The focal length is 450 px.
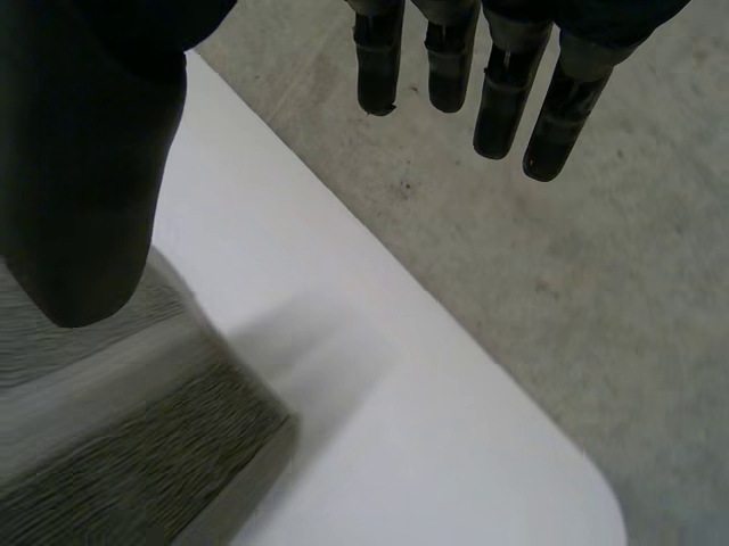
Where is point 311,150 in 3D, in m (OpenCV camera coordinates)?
(-0.066, -0.160, 0.606)

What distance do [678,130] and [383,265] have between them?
336mm

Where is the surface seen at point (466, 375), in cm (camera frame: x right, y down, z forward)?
(11.7, 11.8, 49.6)

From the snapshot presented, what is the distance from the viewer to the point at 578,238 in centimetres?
50.1

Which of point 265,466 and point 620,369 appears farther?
point 620,369

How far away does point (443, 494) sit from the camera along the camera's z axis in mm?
362

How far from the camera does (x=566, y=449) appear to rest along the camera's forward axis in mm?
525

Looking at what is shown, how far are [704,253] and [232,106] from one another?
1.852 ft

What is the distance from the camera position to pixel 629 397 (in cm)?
51.4

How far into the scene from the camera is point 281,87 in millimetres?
604

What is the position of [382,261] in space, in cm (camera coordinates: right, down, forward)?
(2.6, -1.0, 55.3)

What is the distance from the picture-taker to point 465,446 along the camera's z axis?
0.417m

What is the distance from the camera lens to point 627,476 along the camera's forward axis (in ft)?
1.745

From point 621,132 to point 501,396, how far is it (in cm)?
31.3

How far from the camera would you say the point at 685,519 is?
1.697ft

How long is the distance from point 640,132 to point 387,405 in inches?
14.79

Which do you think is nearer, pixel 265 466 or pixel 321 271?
pixel 265 466

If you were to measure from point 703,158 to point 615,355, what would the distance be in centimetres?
22.6

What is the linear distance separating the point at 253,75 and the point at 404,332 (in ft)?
1.351

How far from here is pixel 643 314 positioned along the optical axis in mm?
492
